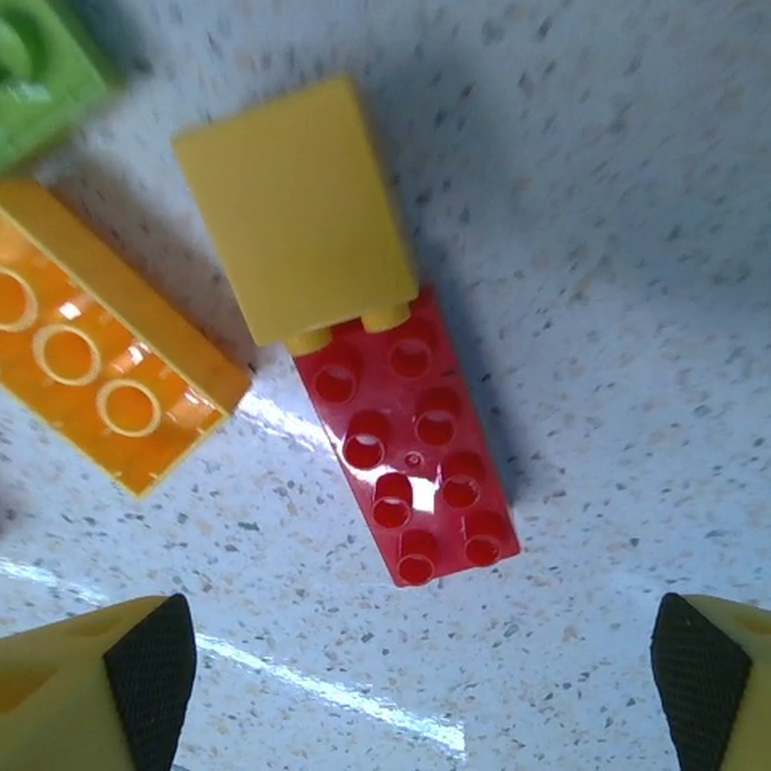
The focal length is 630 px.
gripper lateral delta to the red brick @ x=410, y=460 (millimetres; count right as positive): -2
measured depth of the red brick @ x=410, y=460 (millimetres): 138
